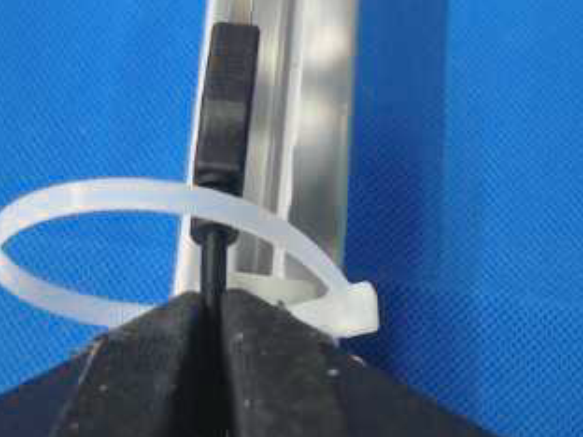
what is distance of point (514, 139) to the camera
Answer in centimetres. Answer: 26.2
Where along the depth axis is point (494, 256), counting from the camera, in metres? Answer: 0.248
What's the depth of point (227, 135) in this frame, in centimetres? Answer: 17.0
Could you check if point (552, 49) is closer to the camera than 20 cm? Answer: No
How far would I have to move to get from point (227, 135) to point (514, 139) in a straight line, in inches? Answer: 4.2
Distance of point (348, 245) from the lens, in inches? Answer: 9.7
